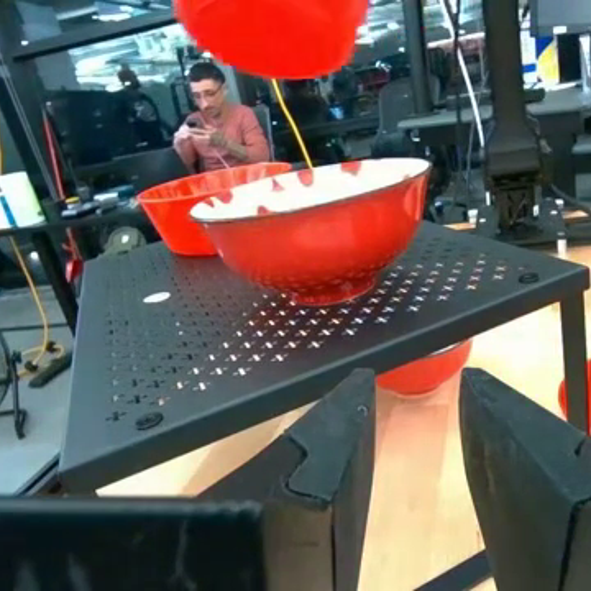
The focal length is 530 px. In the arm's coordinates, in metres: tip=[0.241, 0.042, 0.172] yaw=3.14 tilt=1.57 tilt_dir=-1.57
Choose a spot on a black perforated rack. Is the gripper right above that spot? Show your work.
Black perforated rack: pixel (206, 355)
Going straight down, the gripper lands at: (441, 537)
Offset right in the image ≈ -0.089 m
Offset up in the image ≈ 0.113 m
Image right, in the arm's axes = (cos(yaw), sin(yaw)) = (cos(3.14), sin(3.14)) = (-1.000, 0.002)
Image up, in the arm's axes = (-sin(yaw), cos(yaw)) = (-0.002, -1.000)
Move = offset right · image right + offset up · image up = -0.089 · (-1.000, 0.002) + 0.113 · (-0.002, -1.000) = (0.089, -0.113) m
Goal = tip + move = (0.241, 0.042) + (0.089, -0.113) = (0.330, -0.071) m
Length of the move = √(0.089² + (-0.113)²) = 0.144 m
Lined up (within 0.02 m)? 0.144 ≥ 0.02, so no
